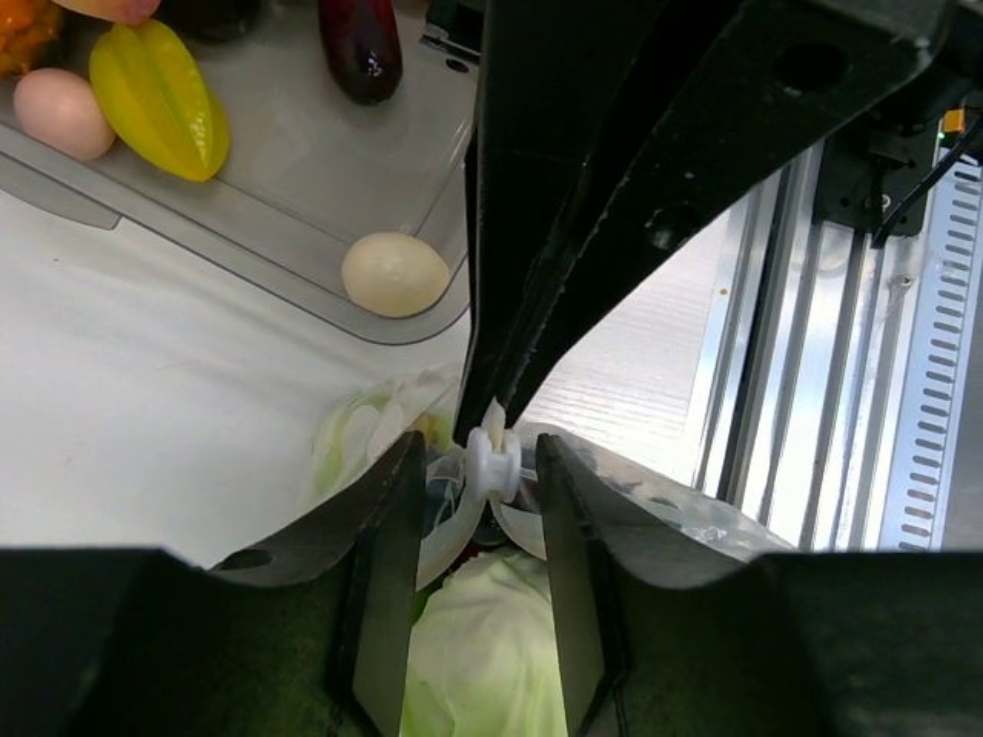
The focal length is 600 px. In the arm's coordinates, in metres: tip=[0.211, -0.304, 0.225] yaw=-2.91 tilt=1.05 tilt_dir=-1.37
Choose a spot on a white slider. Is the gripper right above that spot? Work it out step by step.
White slider: at (492, 456)
Spot straight below the gripper: (469, 471)
Error right in the picture ≈ 0.002 m
Error up in the picture ≈ -0.001 m
Picture right, in the arm's axes = (cos(yaw), sin(yaw)) = (cos(-2.91), sin(-2.91)) = (-0.973, -0.230)
Picture up, in the arm's axes = (-sin(yaw), cos(yaw)) = (0.230, -0.973)
Move = error right · picture right + error up · picture up = 0.002 · (-0.973, -0.230) + (-0.001) · (0.230, -0.973) = (-0.002, 0.001) m
Goal = tip + move = (0.211, -0.304) + (-0.002, 0.001) = (0.209, -0.303) m
Length of the move = √((-0.002)² + 0.001²) = 0.002 m
Lined up (within 0.02 m)? 0.002 < 0.02, so yes
